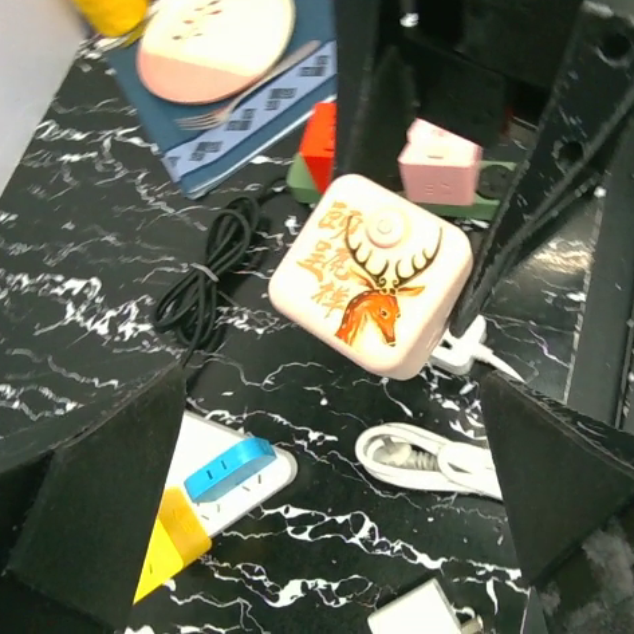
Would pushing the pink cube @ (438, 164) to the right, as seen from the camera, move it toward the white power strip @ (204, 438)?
no

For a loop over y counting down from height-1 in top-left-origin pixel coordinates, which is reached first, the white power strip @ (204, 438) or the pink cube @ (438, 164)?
the white power strip

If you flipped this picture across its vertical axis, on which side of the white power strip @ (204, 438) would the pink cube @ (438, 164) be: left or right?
left

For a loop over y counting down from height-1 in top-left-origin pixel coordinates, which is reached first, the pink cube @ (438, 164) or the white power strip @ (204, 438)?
the white power strip

